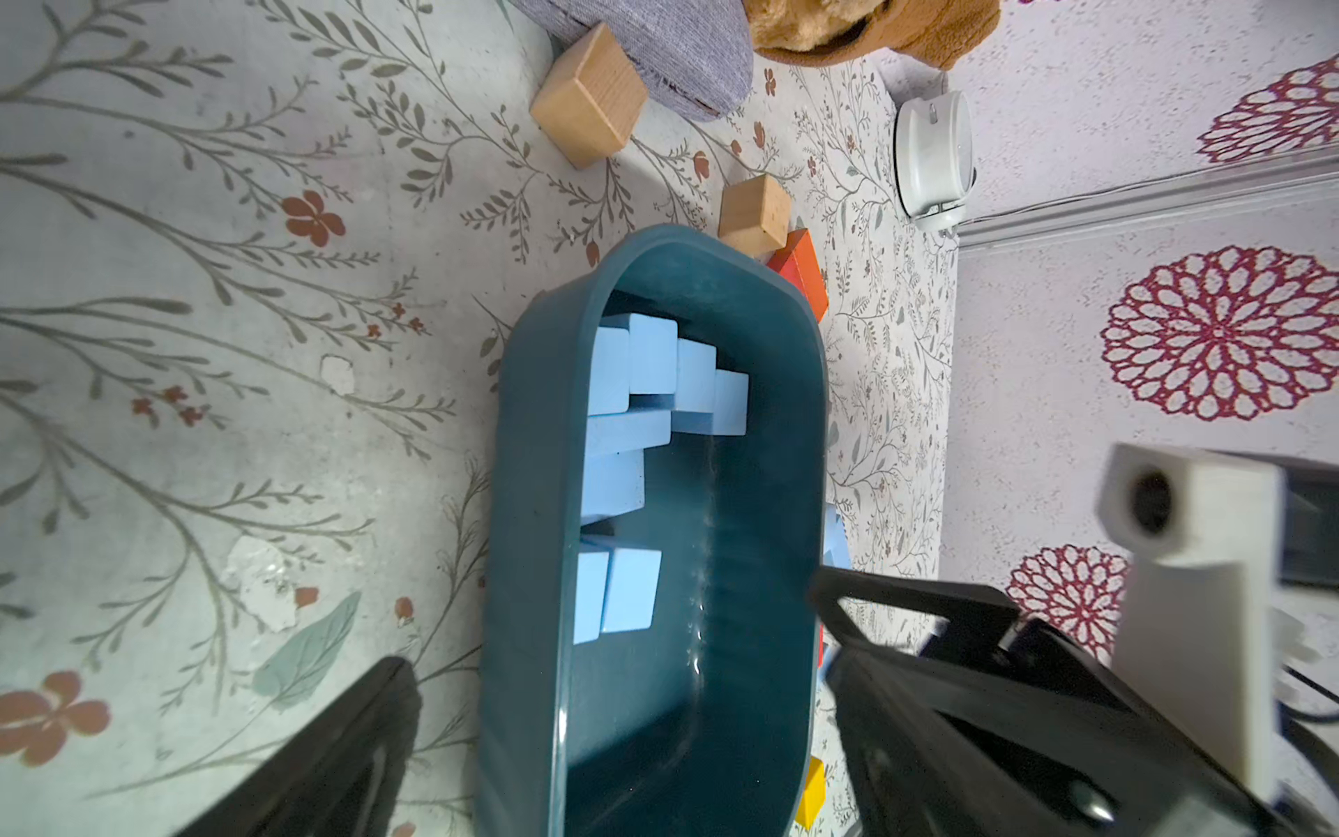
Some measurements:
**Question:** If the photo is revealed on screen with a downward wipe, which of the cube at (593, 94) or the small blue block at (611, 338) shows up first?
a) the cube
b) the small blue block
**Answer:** a

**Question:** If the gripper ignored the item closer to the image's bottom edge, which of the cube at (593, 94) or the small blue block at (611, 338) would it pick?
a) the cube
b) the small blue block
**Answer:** a

